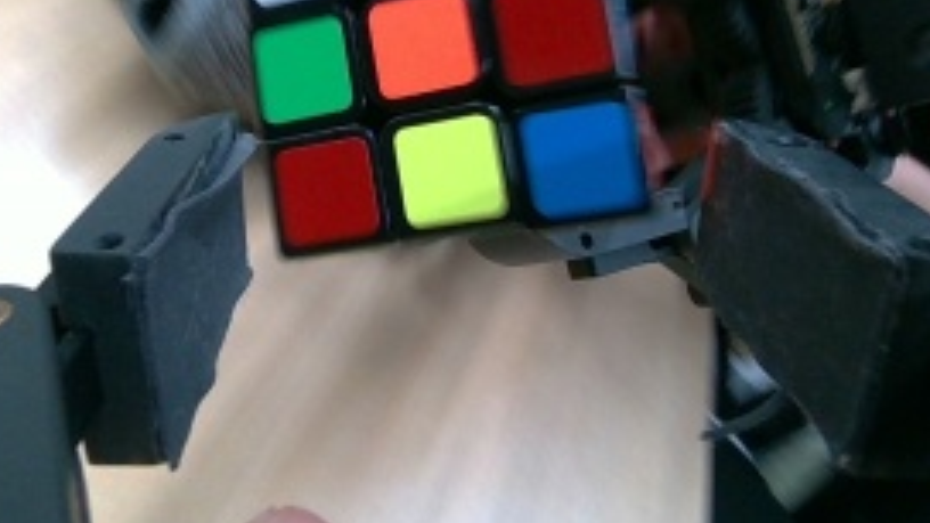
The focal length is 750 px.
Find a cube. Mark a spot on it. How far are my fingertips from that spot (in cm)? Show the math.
Where the fingertips would meet: at (462, 203), depth ≈ 11.4 cm
Cube: at (446, 66), depth ≈ 14.4 cm
Ahead = object depth − fingertip depth = 14.4 − 11.4 = 3.0 cm
Right of the fingertips ≈ -0.1 cm
Down from the fingertips ≈ -2.4 cm
Distance = √(ahead² + right² + down²) = √(3.0² + (-0.1)² + (-2.4)²) = 3.8 cm
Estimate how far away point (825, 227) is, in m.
0.076
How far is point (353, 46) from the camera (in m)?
0.148
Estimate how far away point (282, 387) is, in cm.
19.6
